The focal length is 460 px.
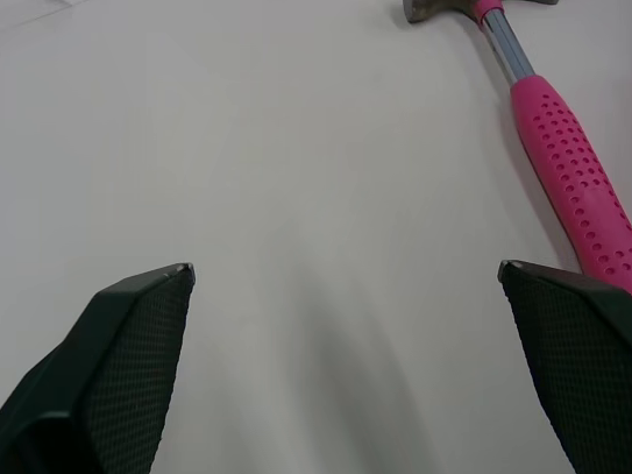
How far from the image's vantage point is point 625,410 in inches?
2.47

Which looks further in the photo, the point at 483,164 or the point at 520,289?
the point at 483,164

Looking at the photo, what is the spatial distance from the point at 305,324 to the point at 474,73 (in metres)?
0.14

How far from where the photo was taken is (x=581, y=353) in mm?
72

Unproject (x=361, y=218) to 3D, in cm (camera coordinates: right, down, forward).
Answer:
(1.8, -0.7, 18.1)

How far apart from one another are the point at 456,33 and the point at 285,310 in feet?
0.53

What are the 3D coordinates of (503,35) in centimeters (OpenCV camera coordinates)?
(8.6, -9.3, 20.9)

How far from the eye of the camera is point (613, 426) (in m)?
0.07

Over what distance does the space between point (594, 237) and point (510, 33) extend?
0.11 meters

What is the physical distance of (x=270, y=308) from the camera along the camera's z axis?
0.17 meters

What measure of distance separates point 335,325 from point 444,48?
147mm

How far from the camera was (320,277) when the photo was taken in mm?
170

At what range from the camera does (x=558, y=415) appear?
80 millimetres

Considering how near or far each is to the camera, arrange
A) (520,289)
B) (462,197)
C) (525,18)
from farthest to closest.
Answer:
1. (525,18)
2. (462,197)
3. (520,289)

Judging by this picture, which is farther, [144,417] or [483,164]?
[483,164]

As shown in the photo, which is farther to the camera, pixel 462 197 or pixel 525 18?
pixel 525 18

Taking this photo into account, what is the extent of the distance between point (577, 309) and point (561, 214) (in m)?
0.11

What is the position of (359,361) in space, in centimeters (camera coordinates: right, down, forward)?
(1.5, 4.3, 15.7)

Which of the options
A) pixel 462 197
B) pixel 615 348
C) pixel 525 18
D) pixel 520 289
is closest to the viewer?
pixel 615 348

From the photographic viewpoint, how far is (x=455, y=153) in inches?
7.70

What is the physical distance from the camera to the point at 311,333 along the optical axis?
0.531 ft

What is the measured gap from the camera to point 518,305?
9.5cm

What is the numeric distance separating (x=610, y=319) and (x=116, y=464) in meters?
0.07
